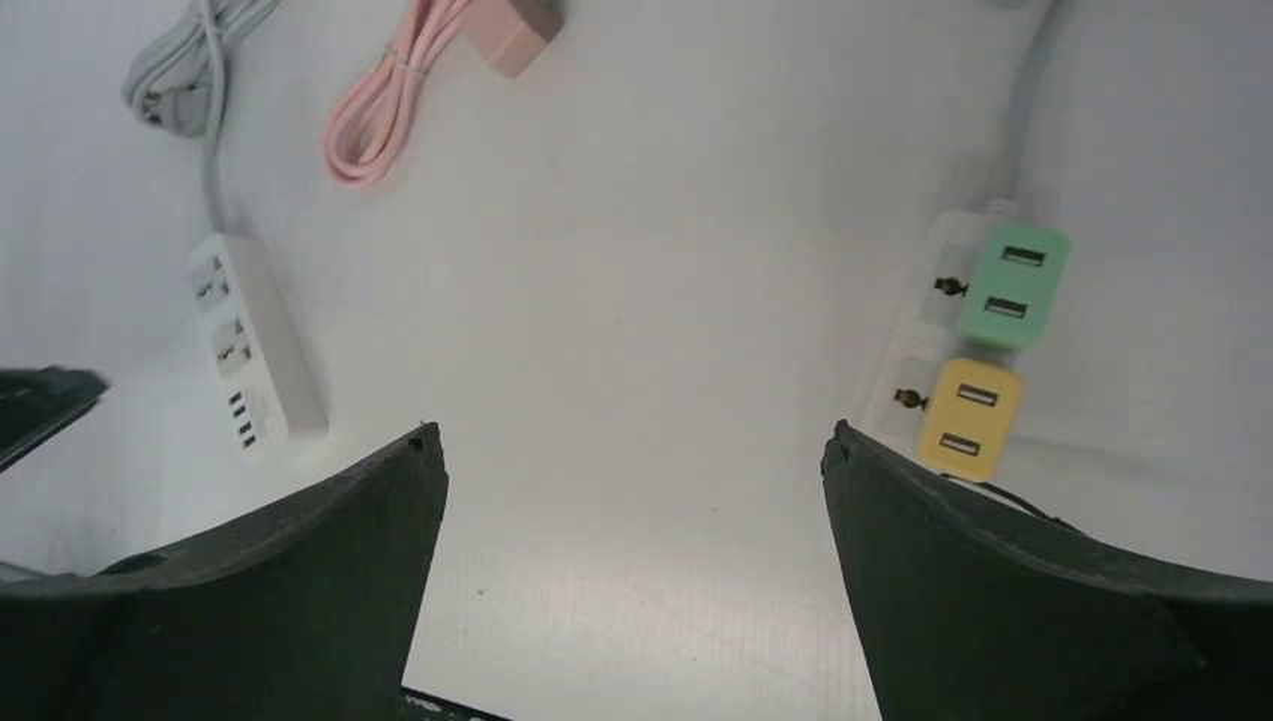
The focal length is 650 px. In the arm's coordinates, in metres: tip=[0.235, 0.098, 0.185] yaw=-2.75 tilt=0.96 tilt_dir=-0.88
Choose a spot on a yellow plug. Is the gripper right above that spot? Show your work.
Yellow plug: pixel (967, 419)
Spot straight below the gripper: (783, 398)
Error right in the picture ≈ 0.078 m
Error up in the picture ≈ -0.003 m
Picture right, in the arm's axes = (cos(yaw), sin(yaw)) = (cos(-2.75), sin(-2.75)) = (-0.924, -0.382)
Picture up, in the arm's axes = (-sin(yaw), cos(yaw)) = (0.382, -0.924)
Move = error right * picture right + error up * picture up = 0.078 * (-0.924, -0.382) + (-0.003) * (0.382, -0.924) = (-0.073, -0.027) m
Target = tip + move = (0.235, 0.098) + (-0.073, -0.027) = (0.162, 0.071) m
Length of the move = sqrt((-0.073)^2 + (-0.027)^2) = 0.078 m
Lined up (within 0.02 m)? 0.078 >= 0.02, so no
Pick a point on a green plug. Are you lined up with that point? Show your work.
Green plug: pixel (1018, 287)
Spot straight below the gripper: (783, 398)
Error right in the picture ≈ 0.093 m
Error up in the picture ≈ 0.043 m
Picture right, in the arm's axes = (cos(yaw), sin(yaw)) = (cos(-2.75), sin(-2.75)) = (-0.924, -0.382)
Picture up, in the arm's axes = (-sin(yaw), cos(yaw)) = (0.382, -0.924)
Move = error right * picture right + error up * picture up = 0.093 * (-0.924, -0.382) + 0.043 * (0.382, -0.924) = (-0.070, -0.075) m
Target = tip + move = (0.235, 0.098) + (-0.070, -0.075) = (0.165, 0.023) m
Length of the move = sqrt((-0.070)^2 + (-0.075)^2) = 0.103 m
Lined up (within 0.02 m)? 0.103 >= 0.02, so no
